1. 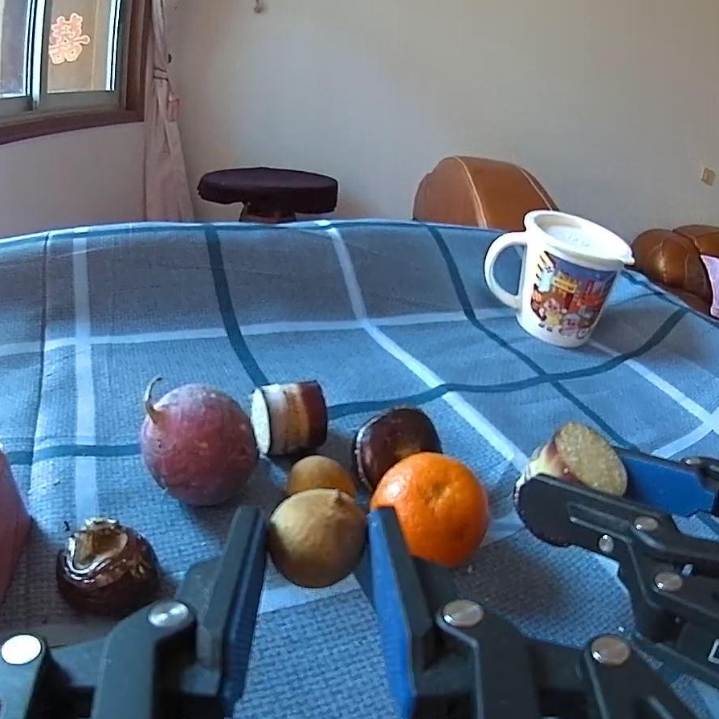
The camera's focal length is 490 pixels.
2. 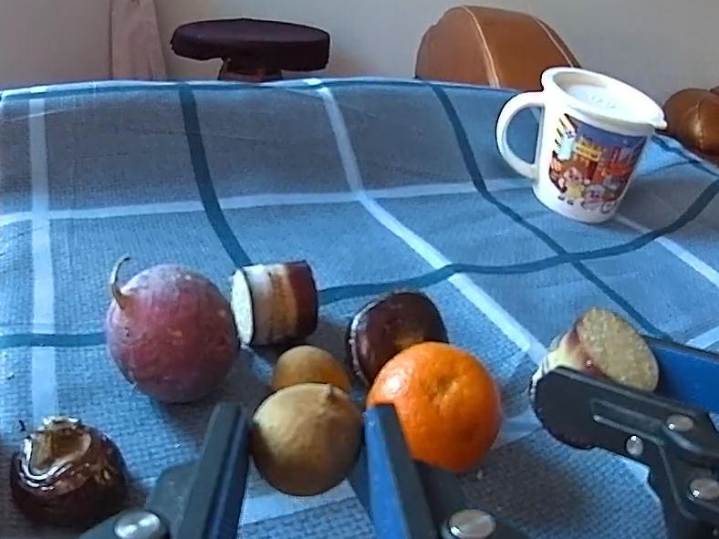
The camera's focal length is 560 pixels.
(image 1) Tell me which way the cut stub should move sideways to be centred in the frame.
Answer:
left
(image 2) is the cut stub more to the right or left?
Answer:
right
